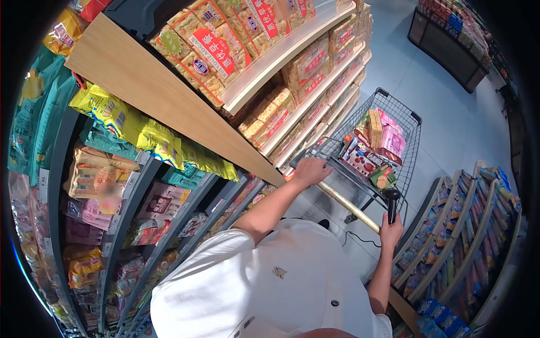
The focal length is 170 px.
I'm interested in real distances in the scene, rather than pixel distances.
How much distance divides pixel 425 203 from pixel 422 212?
0.319 feet

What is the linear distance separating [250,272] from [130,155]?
14.99 inches

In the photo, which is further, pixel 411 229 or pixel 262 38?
pixel 411 229

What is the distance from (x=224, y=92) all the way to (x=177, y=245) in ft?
3.31

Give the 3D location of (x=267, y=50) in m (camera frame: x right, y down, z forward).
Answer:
(-0.004, -0.296, 0.329)

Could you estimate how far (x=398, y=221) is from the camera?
1.438 feet

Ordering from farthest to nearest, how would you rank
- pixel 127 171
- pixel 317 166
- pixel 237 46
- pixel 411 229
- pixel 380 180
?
pixel 411 229 → pixel 380 180 → pixel 317 166 → pixel 127 171 → pixel 237 46

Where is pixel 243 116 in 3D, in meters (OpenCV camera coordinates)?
(-0.096, -0.224, 0.608)

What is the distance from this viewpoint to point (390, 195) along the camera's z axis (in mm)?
488

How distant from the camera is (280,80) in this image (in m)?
0.56

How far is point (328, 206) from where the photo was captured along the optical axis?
4.590 ft

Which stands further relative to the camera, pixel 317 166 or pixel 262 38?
pixel 317 166

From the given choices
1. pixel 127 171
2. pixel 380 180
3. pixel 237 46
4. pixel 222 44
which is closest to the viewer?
pixel 222 44

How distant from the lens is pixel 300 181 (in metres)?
0.52

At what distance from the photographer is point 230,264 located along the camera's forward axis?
0.22 m

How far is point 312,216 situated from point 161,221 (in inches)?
45.79

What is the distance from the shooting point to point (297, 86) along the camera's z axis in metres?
0.53

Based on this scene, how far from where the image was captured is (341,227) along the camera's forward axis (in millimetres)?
1329

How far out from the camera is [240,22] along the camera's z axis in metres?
0.24

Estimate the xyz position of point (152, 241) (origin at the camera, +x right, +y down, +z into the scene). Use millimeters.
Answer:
(-525, 289, 607)

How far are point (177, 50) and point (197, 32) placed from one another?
0.05 m

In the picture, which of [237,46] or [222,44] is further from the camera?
[237,46]

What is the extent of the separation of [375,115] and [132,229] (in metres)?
1.33
